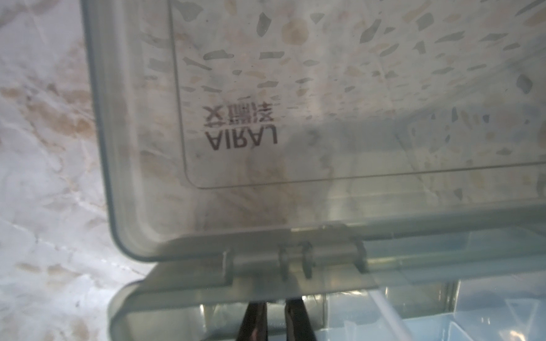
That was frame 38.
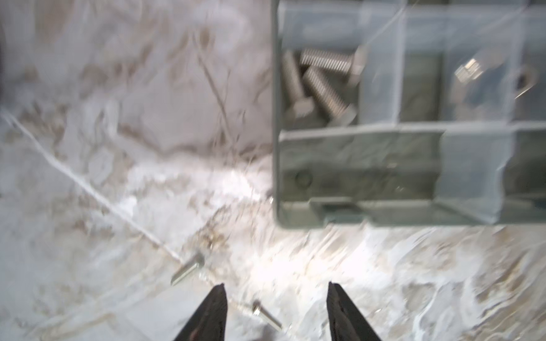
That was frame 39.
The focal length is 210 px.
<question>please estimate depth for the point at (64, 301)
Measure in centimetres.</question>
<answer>Looks like 20.3 centimetres.</answer>
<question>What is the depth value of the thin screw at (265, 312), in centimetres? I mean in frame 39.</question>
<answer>About 20.4 centimetres from the camera.</answer>
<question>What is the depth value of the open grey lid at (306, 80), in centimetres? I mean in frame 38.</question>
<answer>Approximately 9.4 centimetres.</answer>
